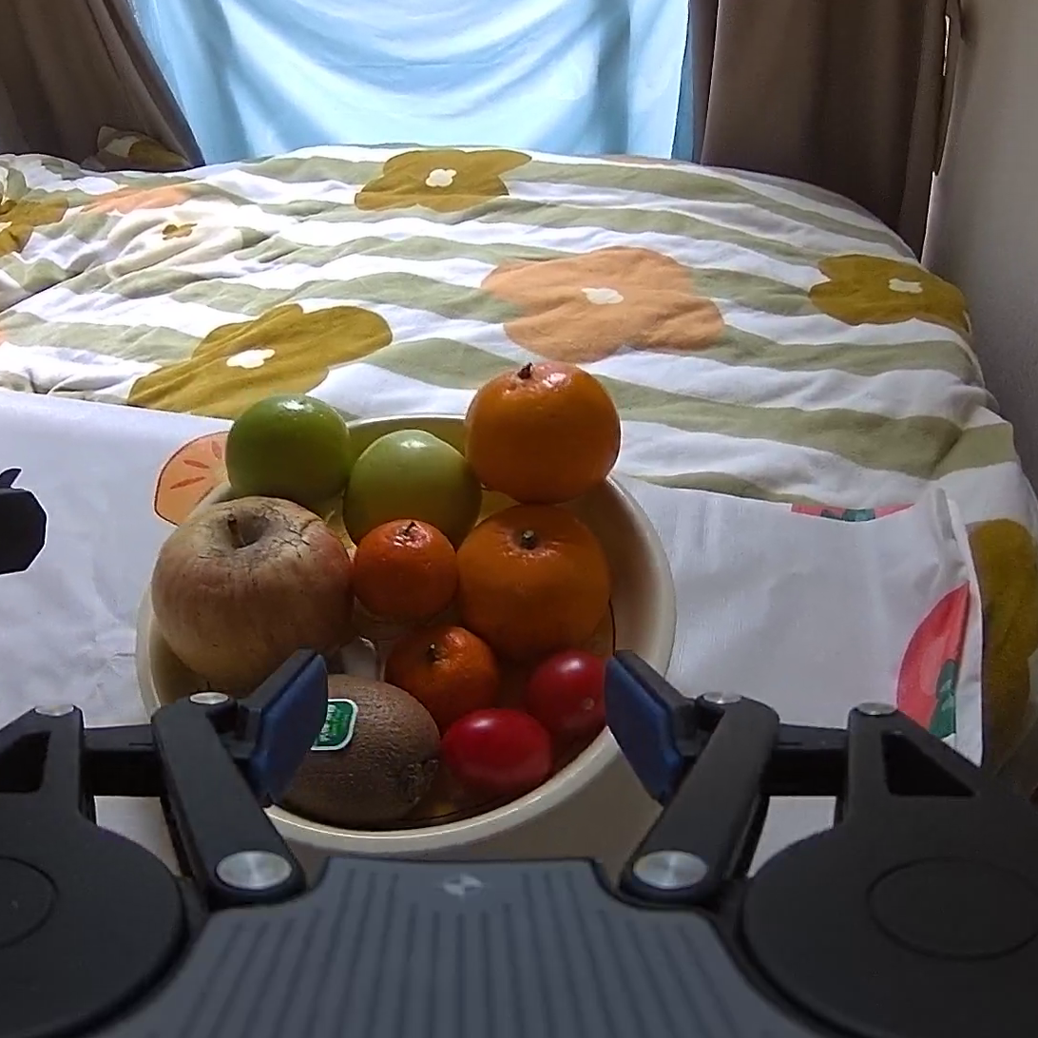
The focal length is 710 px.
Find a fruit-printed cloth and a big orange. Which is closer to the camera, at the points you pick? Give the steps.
Fruit-printed cloth: at (811, 614), depth ≈ 26.4 cm
Big orange: at (531, 567), depth ≈ 23.5 cm
Comparison: 23.5 < 26.4
Closer: big orange
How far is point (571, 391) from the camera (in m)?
0.252
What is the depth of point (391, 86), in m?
1.374
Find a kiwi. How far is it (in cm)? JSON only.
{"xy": [367, 781], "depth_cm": 19.3}
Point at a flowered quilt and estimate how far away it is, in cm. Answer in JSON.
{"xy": [774, 348], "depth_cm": 71.0}
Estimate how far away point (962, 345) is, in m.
0.638
